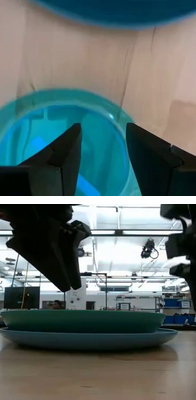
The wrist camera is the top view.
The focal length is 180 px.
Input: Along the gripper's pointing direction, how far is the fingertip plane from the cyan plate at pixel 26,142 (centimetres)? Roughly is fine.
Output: About 4 cm
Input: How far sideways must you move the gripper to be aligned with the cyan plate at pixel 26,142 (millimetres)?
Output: 67 mm left
